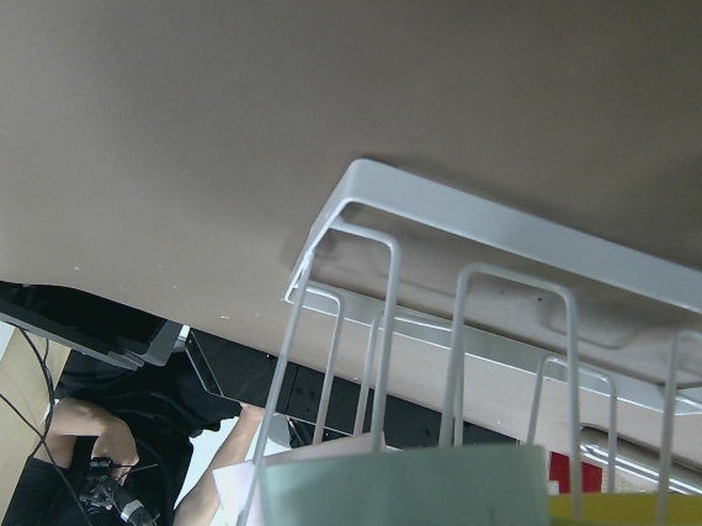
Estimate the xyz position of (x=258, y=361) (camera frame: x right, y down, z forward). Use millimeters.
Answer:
(-84, 89, 515)

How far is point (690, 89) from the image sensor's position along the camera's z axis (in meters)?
0.119

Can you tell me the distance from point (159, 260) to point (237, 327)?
129 mm

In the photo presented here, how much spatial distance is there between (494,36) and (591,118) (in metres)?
0.034

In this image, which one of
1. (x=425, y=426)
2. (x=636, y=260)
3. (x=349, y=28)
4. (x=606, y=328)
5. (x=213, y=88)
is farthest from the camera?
(x=425, y=426)

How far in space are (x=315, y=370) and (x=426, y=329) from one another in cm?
25.8

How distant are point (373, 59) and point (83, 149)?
0.128m

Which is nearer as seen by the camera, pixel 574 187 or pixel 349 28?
pixel 349 28

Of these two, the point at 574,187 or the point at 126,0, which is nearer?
the point at 126,0

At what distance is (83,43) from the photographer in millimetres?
149

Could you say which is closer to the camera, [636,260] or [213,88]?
[213,88]

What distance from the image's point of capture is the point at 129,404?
147.4 centimetres

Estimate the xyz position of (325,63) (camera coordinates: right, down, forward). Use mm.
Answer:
(-6, -47, 136)

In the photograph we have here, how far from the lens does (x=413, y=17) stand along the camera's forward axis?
0.118m

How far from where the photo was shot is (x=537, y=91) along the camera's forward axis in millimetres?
130

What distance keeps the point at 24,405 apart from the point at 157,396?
0.588 meters

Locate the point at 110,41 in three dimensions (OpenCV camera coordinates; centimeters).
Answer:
(-6.2, -5.7, 14.6)

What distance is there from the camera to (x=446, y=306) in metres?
0.275

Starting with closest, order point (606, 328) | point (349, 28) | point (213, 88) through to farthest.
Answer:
point (349, 28) → point (213, 88) → point (606, 328)

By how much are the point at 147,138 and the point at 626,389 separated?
272 millimetres

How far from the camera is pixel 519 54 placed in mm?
121

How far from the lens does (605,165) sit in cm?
14.9

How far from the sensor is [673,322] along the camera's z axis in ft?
0.756
